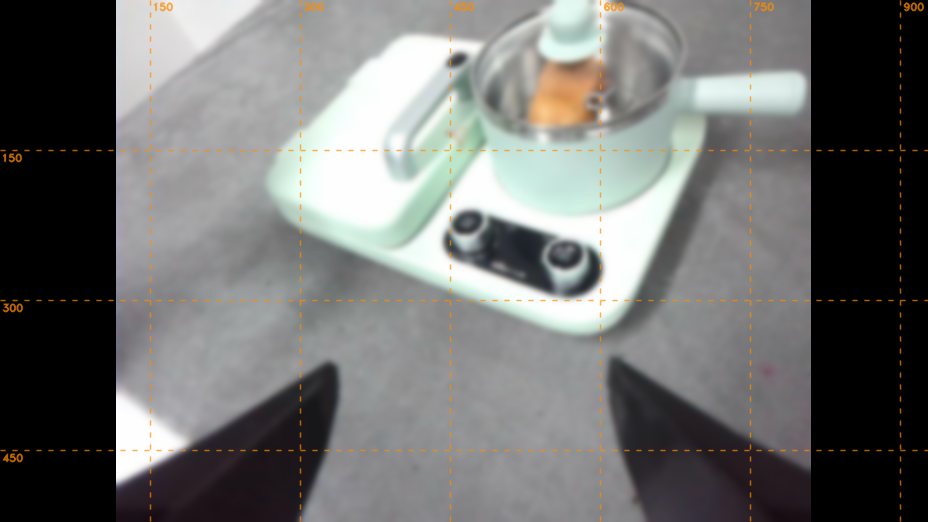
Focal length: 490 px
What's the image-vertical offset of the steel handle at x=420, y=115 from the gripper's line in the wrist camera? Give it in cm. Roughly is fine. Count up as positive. +4
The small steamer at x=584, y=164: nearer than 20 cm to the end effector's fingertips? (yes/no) no
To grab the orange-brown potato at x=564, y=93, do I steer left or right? right
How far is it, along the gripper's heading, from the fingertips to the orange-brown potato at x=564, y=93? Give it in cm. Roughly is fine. 28
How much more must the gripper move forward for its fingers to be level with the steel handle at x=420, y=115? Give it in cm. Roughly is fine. 32
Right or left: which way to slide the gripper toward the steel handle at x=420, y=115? left
